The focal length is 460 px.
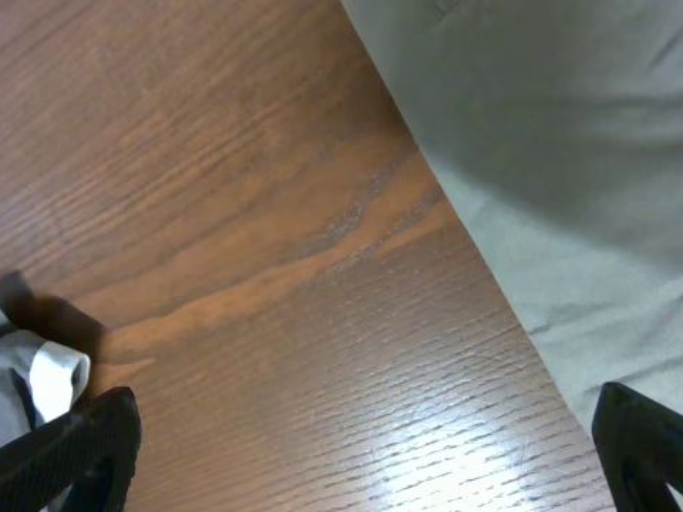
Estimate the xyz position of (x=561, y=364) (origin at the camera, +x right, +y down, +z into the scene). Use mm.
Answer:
(87, 43, 178)

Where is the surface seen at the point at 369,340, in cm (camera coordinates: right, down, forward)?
(1.3, 3.9, 21.2)

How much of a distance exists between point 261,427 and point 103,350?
10.6cm

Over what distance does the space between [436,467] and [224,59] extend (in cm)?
21.8

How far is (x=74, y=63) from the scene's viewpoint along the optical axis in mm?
264

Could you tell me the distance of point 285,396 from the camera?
22.9 cm

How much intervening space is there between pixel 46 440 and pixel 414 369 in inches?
6.03

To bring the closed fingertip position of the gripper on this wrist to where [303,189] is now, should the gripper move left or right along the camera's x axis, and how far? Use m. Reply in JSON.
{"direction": "left", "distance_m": 0.022}

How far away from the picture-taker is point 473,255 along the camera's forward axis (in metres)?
0.194

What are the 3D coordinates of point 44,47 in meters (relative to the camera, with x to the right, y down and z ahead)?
(-0.170, -0.120, 0.270)

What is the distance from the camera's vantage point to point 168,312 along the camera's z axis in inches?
9.85

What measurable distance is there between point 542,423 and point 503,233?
8.1cm

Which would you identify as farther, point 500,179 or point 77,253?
point 77,253

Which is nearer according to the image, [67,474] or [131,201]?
[67,474]

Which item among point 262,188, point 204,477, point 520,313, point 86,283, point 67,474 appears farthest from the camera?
point 86,283

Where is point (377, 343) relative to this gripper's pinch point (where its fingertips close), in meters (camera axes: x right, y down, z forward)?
(0.013, 0.005, 0.116)

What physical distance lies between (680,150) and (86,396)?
1.034 feet

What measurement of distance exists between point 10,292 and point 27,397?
0.065m

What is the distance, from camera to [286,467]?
0.230 metres

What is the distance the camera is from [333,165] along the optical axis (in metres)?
0.214

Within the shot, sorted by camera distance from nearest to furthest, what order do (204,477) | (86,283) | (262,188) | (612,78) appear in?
(612,78)
(262,188)
(204,477)
(86,283)

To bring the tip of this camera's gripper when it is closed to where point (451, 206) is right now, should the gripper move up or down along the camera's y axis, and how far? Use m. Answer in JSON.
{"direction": "up", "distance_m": 0.055}

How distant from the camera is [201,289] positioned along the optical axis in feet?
0.795

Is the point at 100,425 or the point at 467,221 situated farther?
the point at 467,221

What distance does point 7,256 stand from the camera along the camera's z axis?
29.0 centimetres

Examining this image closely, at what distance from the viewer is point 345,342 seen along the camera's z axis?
0.709 feet

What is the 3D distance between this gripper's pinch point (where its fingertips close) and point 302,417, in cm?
14.0
